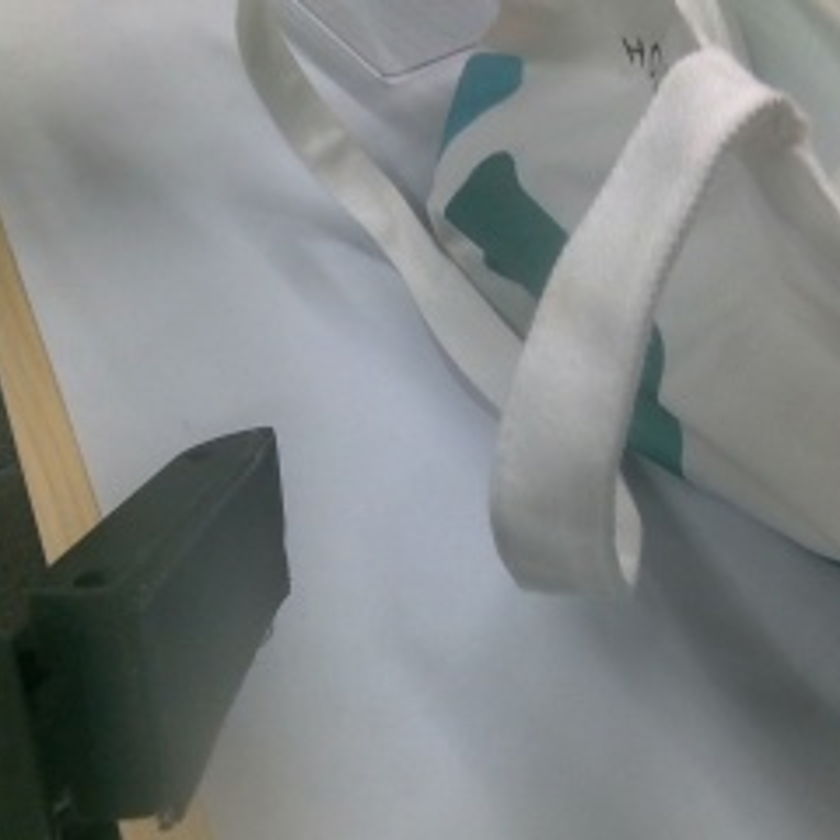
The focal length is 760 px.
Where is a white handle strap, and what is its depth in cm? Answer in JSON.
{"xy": [568, 411], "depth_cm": 11.9}
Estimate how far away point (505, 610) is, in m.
0.224
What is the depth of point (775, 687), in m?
0.206
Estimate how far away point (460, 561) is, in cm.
23.4
